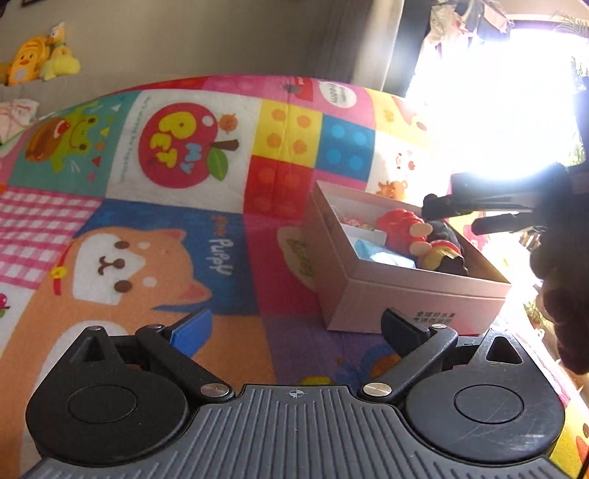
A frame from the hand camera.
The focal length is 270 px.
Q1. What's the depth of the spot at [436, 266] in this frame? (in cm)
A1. Roughly 25 cm.

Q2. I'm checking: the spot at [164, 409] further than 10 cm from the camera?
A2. no

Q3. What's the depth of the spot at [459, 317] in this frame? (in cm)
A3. It's roughly 22 cm from the lens.

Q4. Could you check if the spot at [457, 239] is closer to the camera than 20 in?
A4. yes

